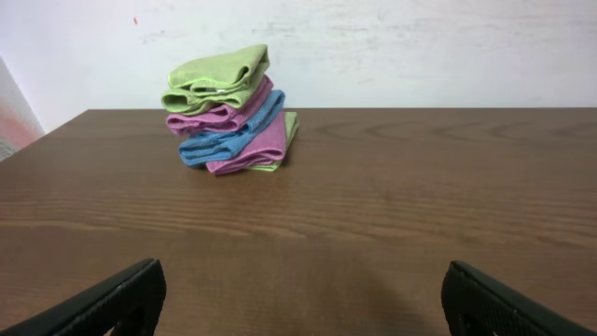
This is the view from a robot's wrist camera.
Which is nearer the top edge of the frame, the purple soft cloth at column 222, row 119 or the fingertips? the purple soft cloth at column 222, row 119
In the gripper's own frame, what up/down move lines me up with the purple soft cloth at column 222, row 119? 4.2 cm down
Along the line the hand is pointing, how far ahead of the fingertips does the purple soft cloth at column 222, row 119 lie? about 30.2 cm
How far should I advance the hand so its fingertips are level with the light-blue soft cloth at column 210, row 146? about 30.9 cm
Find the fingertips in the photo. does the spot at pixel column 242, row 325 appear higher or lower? lower
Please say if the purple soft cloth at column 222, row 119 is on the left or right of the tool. left
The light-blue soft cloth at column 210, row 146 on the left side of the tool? yes
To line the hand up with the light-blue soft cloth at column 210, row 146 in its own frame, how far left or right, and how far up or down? 12.1 cm to the left, 8.0 cm down
